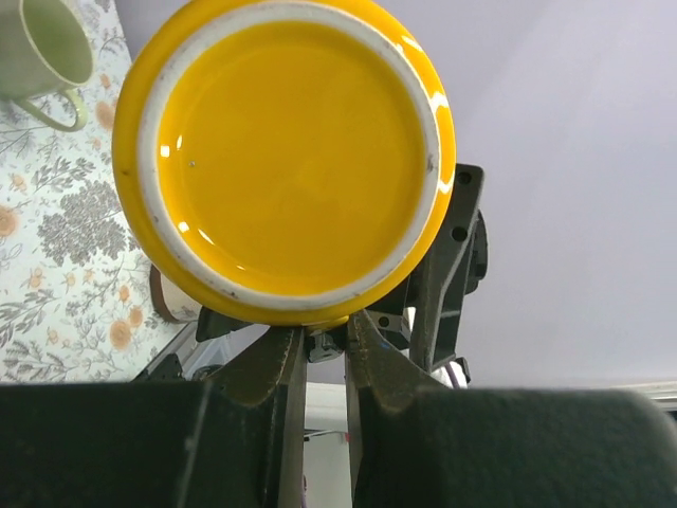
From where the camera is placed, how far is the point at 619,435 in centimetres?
3.1

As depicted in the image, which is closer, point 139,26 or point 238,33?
point 238,33

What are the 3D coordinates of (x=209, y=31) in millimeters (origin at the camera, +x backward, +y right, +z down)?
(-86, -25, -47)

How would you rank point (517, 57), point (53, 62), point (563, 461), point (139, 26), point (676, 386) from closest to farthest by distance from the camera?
1. point (563, 461)
2. point (53, 62)
3. point (517, 57)
4. point (139, 26)
5. point (676, 386)

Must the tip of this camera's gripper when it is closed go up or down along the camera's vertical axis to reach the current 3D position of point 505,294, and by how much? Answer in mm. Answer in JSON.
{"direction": "down", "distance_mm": 50}

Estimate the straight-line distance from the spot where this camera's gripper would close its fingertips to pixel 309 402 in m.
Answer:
0.423

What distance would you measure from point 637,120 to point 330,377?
69.5cm

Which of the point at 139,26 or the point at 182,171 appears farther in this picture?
the point at 139,26

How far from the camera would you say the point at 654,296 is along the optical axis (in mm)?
725

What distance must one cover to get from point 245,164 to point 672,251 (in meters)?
0.846

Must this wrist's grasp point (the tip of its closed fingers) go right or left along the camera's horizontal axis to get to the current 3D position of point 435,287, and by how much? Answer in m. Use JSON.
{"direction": "right", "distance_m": 0.047}

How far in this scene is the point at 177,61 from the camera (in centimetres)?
8.6

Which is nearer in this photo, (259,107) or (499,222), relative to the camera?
(259,107)

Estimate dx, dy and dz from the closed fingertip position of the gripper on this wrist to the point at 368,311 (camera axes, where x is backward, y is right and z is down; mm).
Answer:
(-95, 24, 14)

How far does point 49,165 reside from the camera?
468 millimetres

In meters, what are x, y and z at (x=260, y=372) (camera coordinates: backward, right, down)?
(-0.082, -0.014, 0.023)

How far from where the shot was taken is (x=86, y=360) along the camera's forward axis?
0.481 meters

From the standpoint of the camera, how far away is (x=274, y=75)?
0.306 feet

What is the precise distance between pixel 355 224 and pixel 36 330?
0.453 metres

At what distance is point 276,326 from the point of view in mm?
111

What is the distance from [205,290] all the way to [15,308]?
413mm

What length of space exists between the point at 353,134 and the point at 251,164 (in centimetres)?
2.5

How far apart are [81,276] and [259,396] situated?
1.684 ft

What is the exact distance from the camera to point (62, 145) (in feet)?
1.615

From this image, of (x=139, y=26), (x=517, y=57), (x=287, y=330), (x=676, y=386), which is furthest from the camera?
(x=676, y=386)

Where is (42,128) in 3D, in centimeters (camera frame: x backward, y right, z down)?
(-46.5, -32.6, -14.7)

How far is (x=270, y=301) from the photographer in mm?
99
